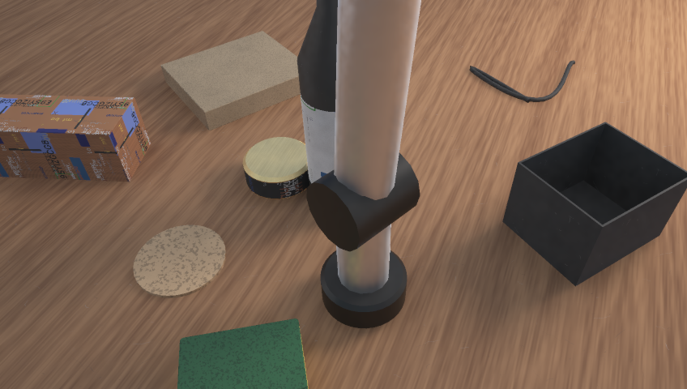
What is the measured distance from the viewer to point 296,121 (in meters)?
0.744

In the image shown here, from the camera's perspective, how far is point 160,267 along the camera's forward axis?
0.555 m

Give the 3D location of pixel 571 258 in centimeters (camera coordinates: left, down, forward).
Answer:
(-22.5, 6.3, 51.6)

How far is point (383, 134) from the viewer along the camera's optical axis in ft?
1.160

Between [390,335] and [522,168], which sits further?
[522,168]

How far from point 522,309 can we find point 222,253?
314 mm

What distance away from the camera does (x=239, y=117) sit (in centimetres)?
75.1

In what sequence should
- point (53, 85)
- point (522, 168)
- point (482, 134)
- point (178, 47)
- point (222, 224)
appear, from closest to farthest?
point (522, 168) < point (222, 224) < point (482, 134) < point (53, 85) < point (178, 47)

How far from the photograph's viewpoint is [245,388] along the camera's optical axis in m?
0.417

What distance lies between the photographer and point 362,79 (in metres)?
0.321

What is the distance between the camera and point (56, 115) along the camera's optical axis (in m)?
0.640

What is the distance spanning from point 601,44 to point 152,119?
2.397 ft

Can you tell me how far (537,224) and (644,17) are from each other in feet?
2.071

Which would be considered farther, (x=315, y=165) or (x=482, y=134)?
(x=482, y=134)

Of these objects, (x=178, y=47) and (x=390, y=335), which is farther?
(x=178, y=47)

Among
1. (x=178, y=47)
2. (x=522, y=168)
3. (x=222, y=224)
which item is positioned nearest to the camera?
(x=522, y=168)

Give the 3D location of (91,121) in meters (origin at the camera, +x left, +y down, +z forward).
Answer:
(0.301, -0.087, 0.628)

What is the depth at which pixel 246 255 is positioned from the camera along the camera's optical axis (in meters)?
0.568

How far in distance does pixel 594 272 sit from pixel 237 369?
36.1 centimetres

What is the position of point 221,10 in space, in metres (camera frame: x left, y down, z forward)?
(0.236, -0.355, 1.015)

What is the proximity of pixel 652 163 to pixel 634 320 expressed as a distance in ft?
0.541

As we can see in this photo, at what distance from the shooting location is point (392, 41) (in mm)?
301

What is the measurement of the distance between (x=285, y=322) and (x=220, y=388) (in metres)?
0.076
